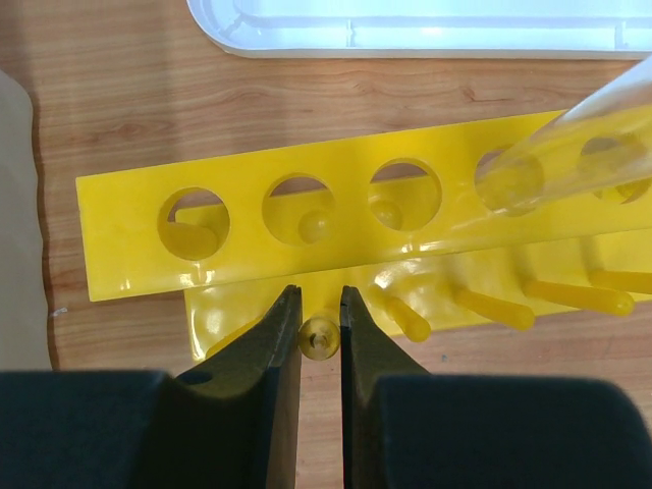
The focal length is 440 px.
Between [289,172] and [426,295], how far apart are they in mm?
89

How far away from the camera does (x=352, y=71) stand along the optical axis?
0.727ft

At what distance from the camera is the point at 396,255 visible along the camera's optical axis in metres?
0.129

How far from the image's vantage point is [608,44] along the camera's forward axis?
0.212 meters

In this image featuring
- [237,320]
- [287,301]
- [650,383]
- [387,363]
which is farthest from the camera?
[650,383]

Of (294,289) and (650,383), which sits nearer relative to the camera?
(294,289)

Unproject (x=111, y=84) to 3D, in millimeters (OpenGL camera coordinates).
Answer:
(-110, 83, -228)

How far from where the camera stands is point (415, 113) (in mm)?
220

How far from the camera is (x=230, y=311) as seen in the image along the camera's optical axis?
0.595 feet

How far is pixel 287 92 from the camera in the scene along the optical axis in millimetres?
223

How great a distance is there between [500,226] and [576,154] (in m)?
0.036

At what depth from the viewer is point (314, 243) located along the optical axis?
13.1cm

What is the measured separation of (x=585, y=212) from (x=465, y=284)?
67 mm

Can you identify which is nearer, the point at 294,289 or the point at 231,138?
the point at 294,289

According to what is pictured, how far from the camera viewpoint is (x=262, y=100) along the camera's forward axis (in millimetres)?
224

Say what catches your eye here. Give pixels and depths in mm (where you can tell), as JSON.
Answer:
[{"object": "tube", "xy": [647, 97]}, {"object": "rack", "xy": [243, 256], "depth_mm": 132}]

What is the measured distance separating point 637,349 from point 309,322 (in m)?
0.184

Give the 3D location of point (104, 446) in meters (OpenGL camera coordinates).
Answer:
(-0.016, -0.014, -0.031)
